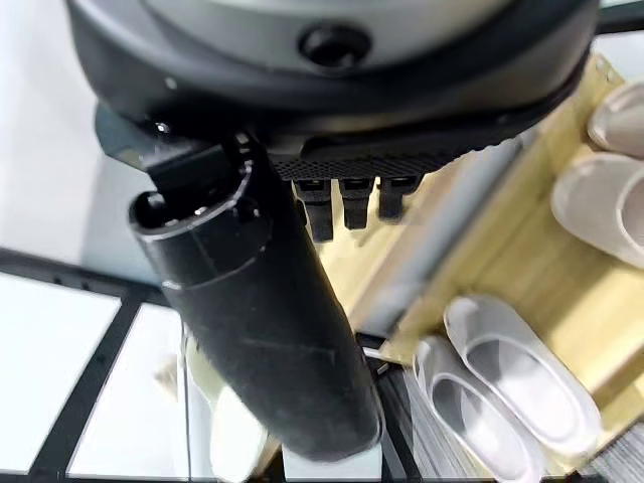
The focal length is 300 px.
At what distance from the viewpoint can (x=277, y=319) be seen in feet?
0.204

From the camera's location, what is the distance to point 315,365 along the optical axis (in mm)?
73

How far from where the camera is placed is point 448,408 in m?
0.375

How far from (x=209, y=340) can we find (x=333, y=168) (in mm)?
46

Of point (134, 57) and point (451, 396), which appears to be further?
point (451, 396)

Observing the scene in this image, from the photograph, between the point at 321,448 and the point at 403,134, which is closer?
the point at 403,134

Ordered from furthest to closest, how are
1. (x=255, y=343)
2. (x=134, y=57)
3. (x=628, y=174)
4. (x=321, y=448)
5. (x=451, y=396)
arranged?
1. (x=451, y=396)
2. (x=628, y=174)
3. (x=321, y=448)
4. (x=255, y=343)
5. (x=134, y=57)

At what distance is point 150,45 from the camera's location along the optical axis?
0.132 ft

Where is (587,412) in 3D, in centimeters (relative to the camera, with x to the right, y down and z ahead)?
(26.7, 16.1, 30.0)

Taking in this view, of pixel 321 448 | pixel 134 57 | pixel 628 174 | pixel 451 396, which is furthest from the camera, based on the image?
pixel 451 396

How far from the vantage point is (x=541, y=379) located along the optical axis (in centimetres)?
32.9

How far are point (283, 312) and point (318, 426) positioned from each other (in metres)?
0.044

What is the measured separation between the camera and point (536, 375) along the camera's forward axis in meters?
0.333

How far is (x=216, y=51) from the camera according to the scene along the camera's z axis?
0.041 meters

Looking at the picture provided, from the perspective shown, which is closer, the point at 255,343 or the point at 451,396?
the point at 255,343

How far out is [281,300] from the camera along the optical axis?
61 mm

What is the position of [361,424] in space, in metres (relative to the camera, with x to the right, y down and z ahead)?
(0.012, 0.053, 0.092)

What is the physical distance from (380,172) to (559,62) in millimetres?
38

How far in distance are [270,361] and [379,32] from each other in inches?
2.47

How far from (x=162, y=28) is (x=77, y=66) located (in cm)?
40.5

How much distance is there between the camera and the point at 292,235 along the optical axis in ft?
0.200

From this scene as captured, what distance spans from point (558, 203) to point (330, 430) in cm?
38.9

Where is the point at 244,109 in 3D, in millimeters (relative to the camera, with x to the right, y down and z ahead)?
(-12, -23, 48)
